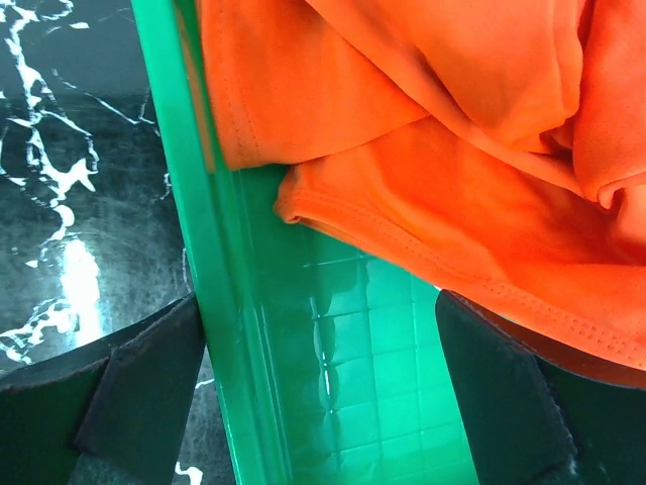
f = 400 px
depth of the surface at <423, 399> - 8.8 in
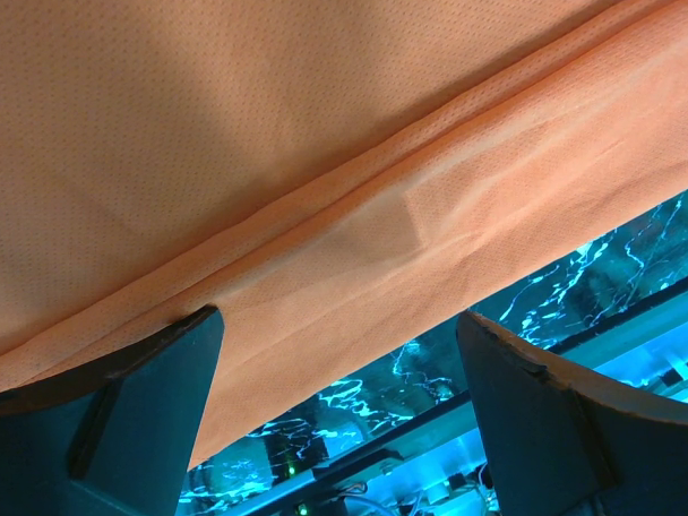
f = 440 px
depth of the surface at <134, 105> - 3.4 in
